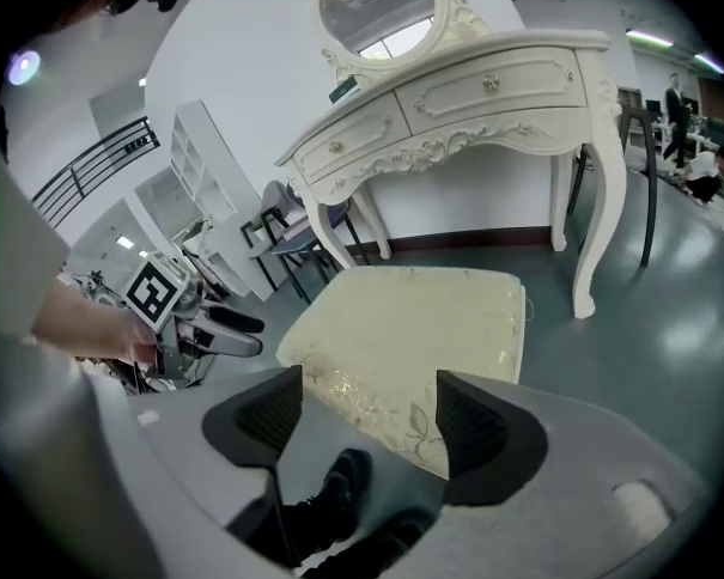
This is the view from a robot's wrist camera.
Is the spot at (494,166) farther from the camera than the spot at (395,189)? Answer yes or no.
no
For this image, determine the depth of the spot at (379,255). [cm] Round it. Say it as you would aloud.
one hundred twenty-one centimetres
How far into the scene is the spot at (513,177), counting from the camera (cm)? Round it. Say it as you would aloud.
fifty-four centimetres
